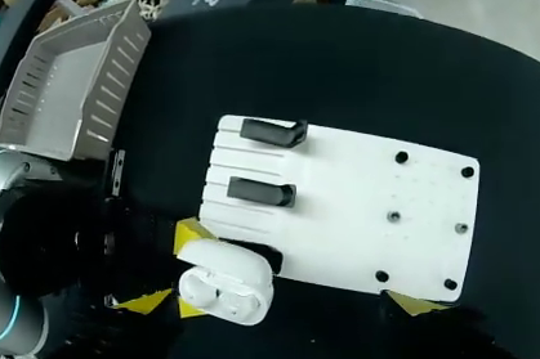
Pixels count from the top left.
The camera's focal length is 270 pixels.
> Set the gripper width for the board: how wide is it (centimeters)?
15.9 centimetres
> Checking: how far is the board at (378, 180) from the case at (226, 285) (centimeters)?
19.3 centimetres
